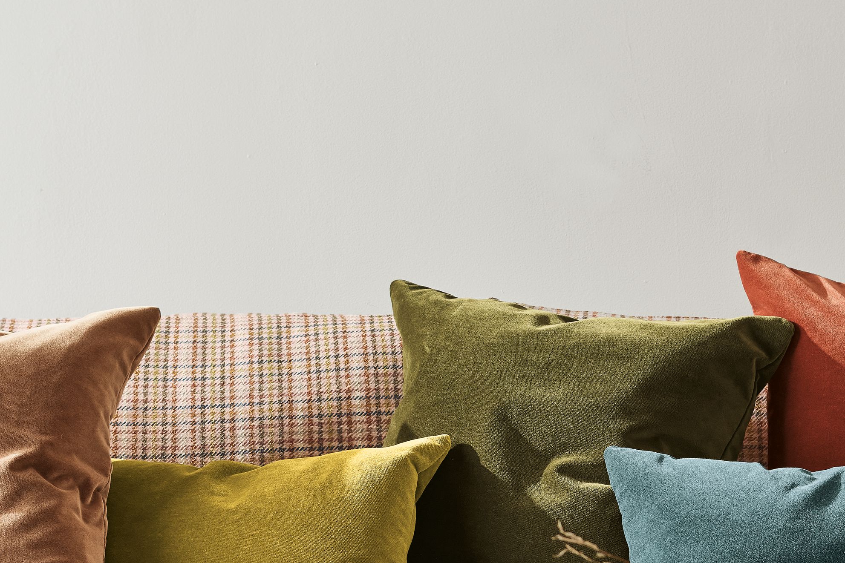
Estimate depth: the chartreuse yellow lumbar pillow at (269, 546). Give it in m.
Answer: 2.21m
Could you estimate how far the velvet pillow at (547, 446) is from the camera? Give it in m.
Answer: 2.32m
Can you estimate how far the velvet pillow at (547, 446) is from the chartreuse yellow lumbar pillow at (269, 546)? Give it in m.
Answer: 0.39m
